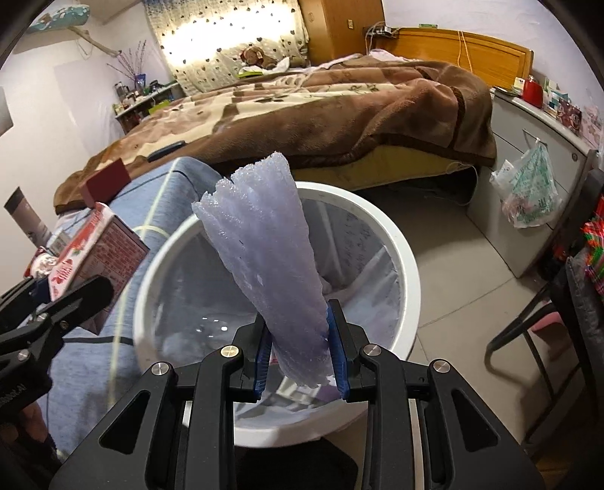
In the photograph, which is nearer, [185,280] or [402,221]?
[185,280]

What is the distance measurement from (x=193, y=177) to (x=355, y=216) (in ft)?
1.078

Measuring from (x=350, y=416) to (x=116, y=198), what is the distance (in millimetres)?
510

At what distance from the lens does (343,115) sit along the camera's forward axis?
0.538 meters

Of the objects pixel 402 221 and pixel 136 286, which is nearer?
pixel 136 286

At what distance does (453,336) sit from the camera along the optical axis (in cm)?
53.0

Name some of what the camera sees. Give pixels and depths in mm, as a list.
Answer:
- soft foam sleeve (270, 260): 73 mm

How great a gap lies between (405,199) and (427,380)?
3.301ft

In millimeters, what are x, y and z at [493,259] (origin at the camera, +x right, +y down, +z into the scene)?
(751, 33, 649)

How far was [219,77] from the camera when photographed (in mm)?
1905

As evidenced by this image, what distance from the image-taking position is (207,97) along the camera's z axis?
119.4 cm

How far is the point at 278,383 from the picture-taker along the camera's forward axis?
8.71 inches

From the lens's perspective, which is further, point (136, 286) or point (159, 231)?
point (159, 231)

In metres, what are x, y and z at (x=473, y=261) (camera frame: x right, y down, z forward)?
(0.646, 0.040, 0.665)

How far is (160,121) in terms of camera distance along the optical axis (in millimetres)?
976

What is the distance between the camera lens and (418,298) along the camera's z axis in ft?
0.438

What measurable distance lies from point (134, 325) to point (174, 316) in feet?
0.154

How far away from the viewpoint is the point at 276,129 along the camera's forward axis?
0.531 meters
